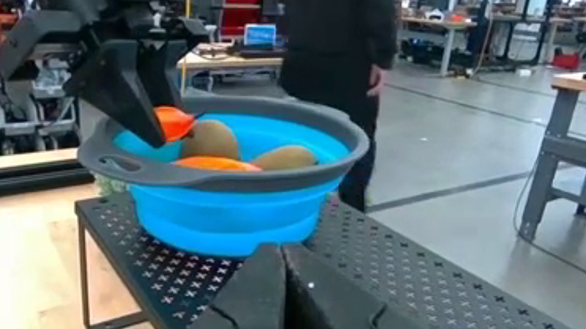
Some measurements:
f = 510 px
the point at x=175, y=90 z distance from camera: 0.40m
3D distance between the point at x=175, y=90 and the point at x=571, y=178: 2.98m
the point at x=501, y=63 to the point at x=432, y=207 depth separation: 3.69m
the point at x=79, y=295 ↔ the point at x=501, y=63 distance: 6.87m
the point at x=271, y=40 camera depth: 2.93m
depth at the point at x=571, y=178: 2.93m
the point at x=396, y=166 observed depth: 3.58m
